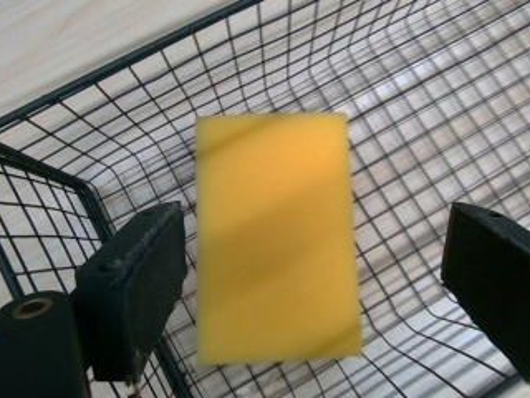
the yellow sponge @ <277, 269> overall length ... 10.3 cm
the yellow sponge @ <277, 269> - width ... 6.5 cm
lens-to-yellow sponge @ <277, 269> distance ... 14.9 cm
